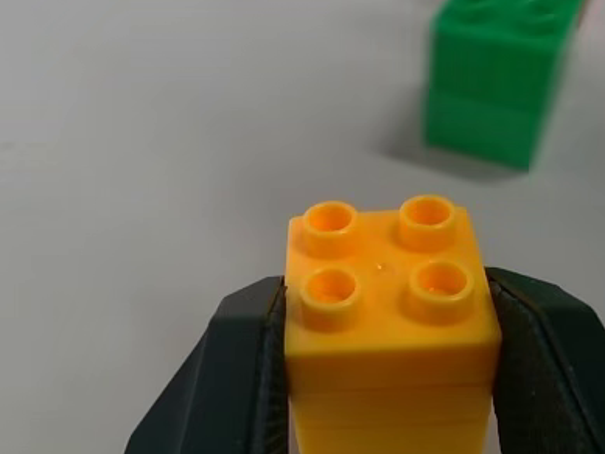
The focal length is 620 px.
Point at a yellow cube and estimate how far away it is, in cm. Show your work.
Pixel: (391, 361)
Edge pixels: (287, 348), (499, 335)
Size in the image = sqrt((499 - 287)**2 + (348 - 335)**2) = 212 px
True size ~ 2.9 cm
Distance from the camera = focal length * true size / size in the image = 620 * 2.9 / 212 = 8.5 cm
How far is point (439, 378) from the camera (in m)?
0.088
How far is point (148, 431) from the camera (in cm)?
6.7
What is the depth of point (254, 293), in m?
0.091
